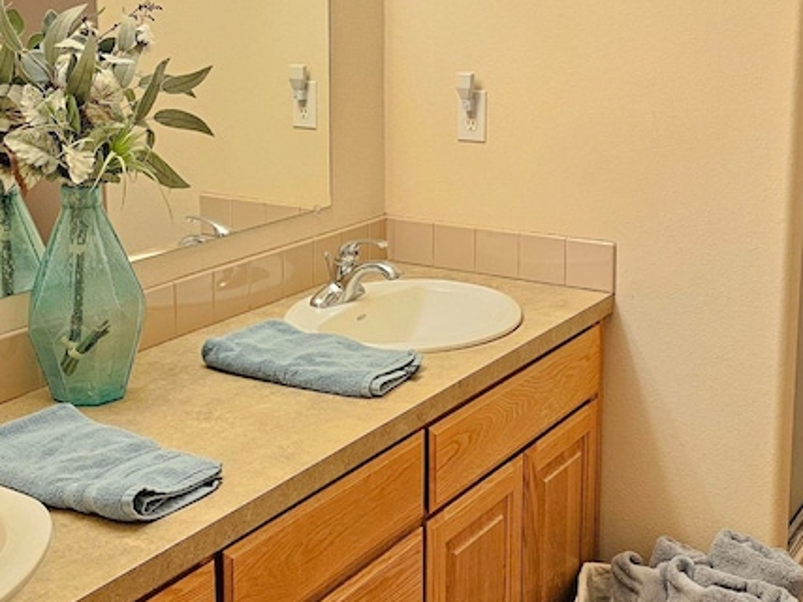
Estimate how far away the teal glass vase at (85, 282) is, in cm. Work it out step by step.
Opposite edges: (83, 186), (83, 406)
Real size ≈ 33.1 cm
Apparent size = 406 - 186 = 220 px
Focal length ≈ 1250 px
Distance = focal length × real size / apparent size = 1250 × 33.1 / 220 = 188.1 cm
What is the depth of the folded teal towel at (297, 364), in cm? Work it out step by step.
Opposite edges: (209, 338), (411, 380)
Real size ≈ 34.0 cm
Apparent size = √((411 - 209)² + (380 - 338)²) = 206 px
Distance = focal length × real size / apparent size = 1250 × 34.0 / 206 = 206.3 cm
